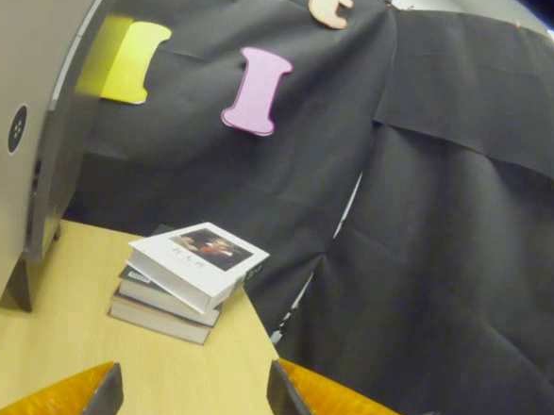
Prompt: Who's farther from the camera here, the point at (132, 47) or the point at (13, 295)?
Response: The point at (132, 47)

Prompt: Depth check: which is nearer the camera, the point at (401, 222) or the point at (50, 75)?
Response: The point at (50, 75)

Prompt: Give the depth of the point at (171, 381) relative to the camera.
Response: 31.5cm

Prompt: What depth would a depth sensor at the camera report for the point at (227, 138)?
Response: 80.9cm

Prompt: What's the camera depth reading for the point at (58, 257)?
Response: 46.2cm

